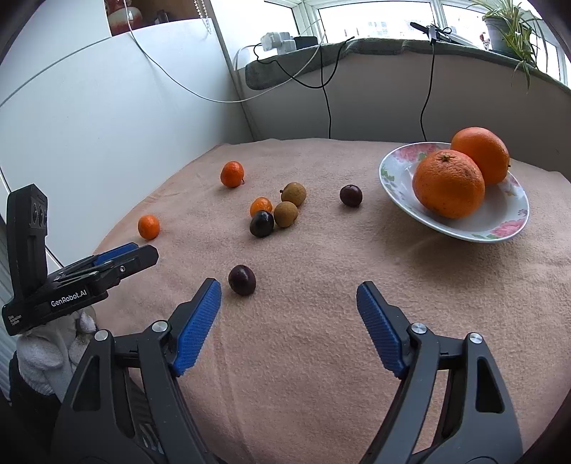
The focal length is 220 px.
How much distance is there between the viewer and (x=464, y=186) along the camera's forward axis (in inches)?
5.27

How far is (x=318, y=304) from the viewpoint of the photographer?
153 millimetres

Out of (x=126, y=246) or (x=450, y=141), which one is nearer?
(x=126, y=246)

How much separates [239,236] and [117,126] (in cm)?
35.4

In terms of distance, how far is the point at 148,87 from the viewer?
33.3 centimetres

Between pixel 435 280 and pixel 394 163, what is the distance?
0.475ft

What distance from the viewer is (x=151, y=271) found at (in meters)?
0.229

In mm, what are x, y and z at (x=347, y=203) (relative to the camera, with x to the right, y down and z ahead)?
(64, -23, 228)

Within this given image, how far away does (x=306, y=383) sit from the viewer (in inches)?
4.35

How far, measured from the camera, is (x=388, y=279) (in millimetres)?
149

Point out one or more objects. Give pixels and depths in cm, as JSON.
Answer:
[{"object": "pink cloth", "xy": [321, 357], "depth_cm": 12.2}, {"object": "flowered plate", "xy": [392, 167], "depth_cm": 22.1}]

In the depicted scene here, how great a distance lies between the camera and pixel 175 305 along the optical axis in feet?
0.591

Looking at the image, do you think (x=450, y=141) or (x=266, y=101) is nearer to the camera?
(x=450, y=141)

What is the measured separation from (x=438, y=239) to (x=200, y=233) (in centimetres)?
26.1

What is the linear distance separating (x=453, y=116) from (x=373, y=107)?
18.7 cm

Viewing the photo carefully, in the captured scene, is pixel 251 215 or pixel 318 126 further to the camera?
pixel 318 126

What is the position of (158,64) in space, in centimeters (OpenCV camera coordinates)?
(-28.8, -36.1, 33.1)

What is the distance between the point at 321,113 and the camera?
0.486 metres
